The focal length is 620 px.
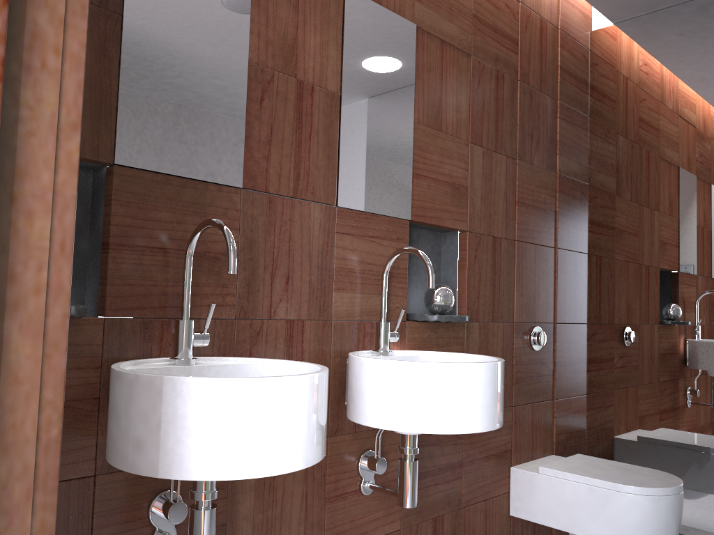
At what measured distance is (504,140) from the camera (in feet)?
7.73

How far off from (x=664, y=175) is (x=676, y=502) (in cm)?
132

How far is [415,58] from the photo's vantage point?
200cm

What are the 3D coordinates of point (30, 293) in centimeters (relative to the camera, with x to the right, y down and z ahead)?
(-29, 2, 55)

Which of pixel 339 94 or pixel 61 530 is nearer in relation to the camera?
pixel 61 530

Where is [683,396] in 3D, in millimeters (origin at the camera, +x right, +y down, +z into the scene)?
(1318, 519, 2495)

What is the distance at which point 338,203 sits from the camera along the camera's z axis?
173 cm

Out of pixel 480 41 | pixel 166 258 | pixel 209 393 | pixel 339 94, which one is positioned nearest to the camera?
pixel 209 393

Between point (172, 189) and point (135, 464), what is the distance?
613 mm

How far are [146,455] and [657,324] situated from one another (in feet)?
7.36

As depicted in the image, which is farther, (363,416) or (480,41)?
(480,41)

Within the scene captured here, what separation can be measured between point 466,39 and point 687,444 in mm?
1807

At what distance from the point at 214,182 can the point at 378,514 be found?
1.07 metres

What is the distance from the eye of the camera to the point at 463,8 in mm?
2184

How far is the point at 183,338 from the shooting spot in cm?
132

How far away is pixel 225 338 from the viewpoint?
1.46 metres

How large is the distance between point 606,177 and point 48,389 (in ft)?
8.79

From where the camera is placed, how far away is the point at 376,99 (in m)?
1.85

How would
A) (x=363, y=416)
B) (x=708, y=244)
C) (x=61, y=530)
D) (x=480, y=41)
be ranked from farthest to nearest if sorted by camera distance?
1. (x=708, y=244)
2. (x=480, y=41)
3. (x=363, y=416)
4. (x=61, y=530)

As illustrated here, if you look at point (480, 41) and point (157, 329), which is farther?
point (480, 41)

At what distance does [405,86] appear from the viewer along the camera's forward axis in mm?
1944

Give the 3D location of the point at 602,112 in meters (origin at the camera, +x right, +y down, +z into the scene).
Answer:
(1.12, -0.71, 2.82)

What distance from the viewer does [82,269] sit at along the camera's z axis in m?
1.35
